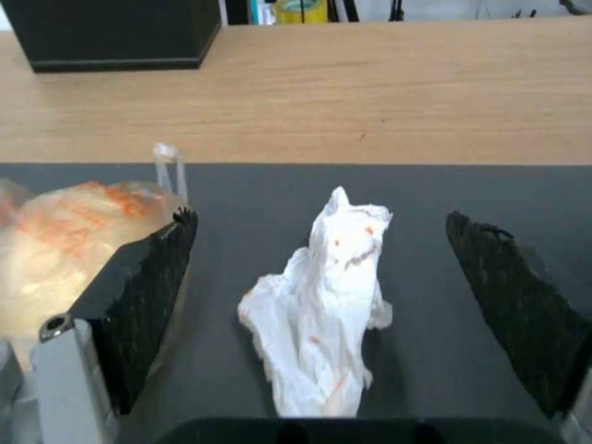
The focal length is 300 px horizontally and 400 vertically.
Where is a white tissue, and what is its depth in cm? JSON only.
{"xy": [309, 313], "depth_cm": 12.1}
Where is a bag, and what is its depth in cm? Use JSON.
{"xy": [60, 235], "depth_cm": 11.1}
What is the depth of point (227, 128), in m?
0.255
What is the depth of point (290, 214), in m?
0.197
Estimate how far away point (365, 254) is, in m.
0.127
